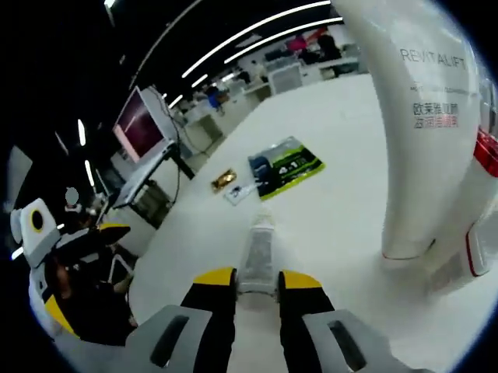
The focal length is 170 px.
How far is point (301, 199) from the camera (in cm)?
22.4
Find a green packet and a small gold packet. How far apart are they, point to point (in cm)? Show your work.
Green packet: at (285, 163), depth ~ 29.3 cm
Small gold packet: at (229, 176), depth ~ 37.0 cm
Offset in the image plane ~ 11.8 cm
Depth offset = 37.0 - 29.3 = 7.7 cm
Total distance = sqrt(offset in the image plane**2 + depth offset**2) = sqrt(11.8**2 + 7.7**2) = 14.1 cm
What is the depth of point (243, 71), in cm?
309.9
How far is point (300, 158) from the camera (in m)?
0.286
